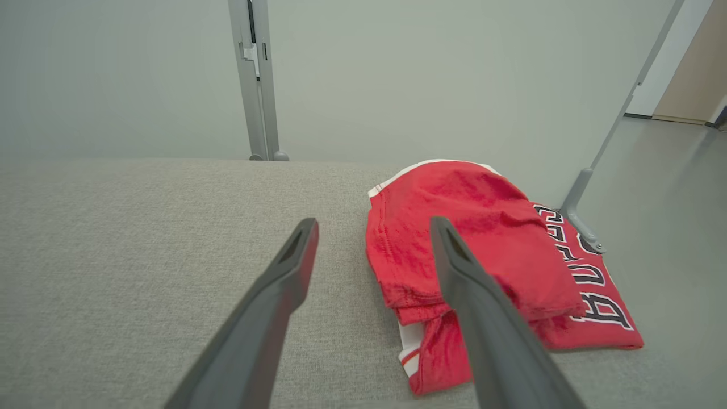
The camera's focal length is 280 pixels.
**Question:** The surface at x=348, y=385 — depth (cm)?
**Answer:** 18 cm

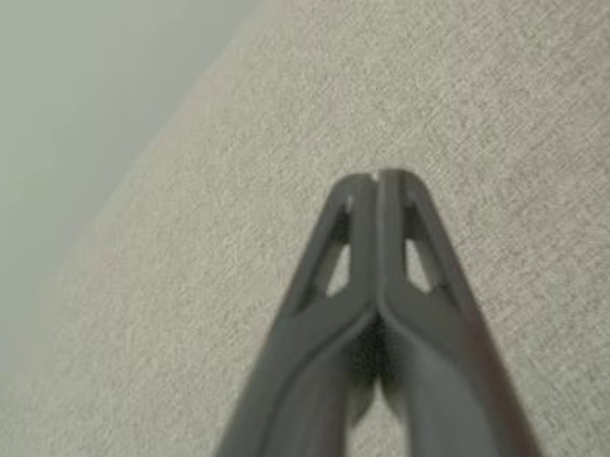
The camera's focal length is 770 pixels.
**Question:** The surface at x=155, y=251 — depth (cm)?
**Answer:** 38 cm

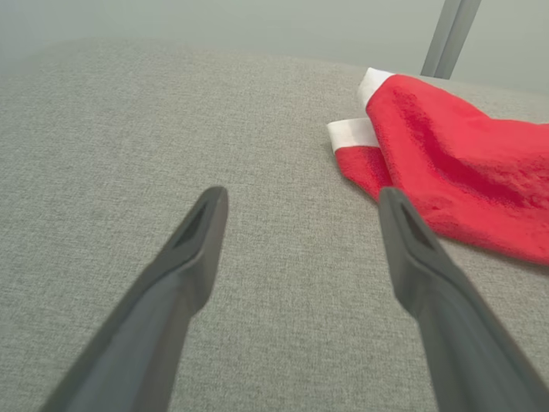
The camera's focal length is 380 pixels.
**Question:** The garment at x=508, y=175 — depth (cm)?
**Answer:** 23 cm

